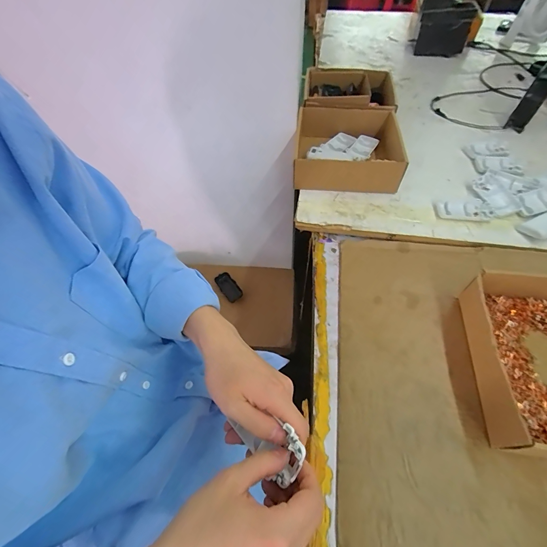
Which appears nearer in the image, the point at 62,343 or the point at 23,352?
the point at 23,352

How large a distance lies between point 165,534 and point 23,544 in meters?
0.20

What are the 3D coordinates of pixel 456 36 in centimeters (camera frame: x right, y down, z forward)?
(53.7, -69.4, 85.1)

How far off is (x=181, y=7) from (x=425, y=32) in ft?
2.61

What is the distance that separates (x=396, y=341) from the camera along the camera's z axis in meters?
0.41

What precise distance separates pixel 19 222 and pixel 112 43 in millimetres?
477

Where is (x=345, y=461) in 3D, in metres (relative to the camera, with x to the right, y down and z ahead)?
(0.083, 0.218, 0.336)

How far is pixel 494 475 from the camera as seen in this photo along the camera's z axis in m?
0.32

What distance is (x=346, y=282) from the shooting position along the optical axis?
0.48m

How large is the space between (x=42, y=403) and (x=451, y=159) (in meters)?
0.78

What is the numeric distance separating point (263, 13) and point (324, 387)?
0.57 metres

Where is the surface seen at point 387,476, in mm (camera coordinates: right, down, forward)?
(128, 227, 324)

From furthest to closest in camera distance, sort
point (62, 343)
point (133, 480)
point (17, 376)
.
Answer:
point (133, 480), point (62, 343), point (17, 376)

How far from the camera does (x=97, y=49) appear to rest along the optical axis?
0.53 m

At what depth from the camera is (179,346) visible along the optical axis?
437 millimetres

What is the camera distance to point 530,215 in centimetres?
51.7

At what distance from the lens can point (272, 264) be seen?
0.94m

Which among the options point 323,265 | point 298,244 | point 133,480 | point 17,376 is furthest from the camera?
point 298,244

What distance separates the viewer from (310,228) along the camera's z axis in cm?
53.6

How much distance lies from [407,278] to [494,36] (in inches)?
42.34

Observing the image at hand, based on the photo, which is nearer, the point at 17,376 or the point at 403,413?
the point at 17,376

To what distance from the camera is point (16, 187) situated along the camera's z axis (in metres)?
0.24

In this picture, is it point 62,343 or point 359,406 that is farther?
point 359,406
